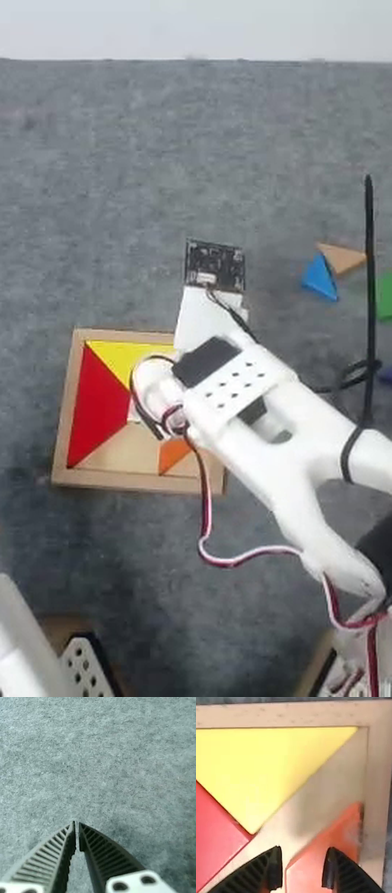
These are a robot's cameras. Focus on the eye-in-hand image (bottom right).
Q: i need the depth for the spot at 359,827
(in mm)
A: About 128 mm
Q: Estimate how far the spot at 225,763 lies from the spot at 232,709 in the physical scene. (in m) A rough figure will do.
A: About 0.03 m
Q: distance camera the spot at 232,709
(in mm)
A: About 131 mm
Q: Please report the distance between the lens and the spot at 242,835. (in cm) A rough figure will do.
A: About 15 cm
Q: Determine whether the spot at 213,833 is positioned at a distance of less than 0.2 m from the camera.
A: Yes
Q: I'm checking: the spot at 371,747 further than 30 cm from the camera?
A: No
